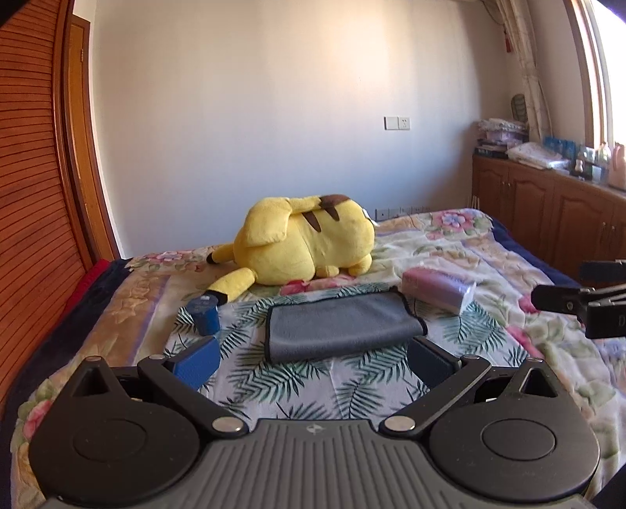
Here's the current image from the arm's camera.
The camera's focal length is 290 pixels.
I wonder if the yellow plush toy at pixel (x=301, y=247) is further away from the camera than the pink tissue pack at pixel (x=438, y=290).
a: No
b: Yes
b
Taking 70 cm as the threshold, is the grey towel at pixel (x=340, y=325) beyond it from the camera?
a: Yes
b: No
b
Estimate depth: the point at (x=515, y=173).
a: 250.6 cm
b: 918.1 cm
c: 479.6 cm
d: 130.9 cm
d
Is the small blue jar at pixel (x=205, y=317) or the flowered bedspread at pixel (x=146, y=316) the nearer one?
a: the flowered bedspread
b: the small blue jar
b
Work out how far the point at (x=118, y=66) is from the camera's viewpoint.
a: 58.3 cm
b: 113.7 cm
b
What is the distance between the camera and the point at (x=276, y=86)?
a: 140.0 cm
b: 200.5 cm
a
